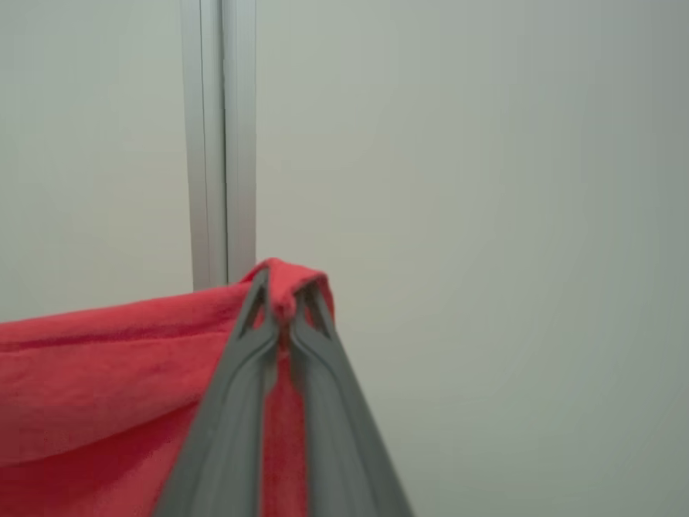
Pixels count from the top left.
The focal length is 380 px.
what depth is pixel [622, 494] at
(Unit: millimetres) Close to 458mm.
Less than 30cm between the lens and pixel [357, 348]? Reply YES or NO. NO
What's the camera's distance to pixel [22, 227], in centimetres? Looks like 37.0cm.
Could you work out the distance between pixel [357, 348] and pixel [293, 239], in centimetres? Estimated: 13.8cm.
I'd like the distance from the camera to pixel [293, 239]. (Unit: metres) The camera is 0.388m from pixel [293, 239].
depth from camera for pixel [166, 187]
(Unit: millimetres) Looks like 372mm.
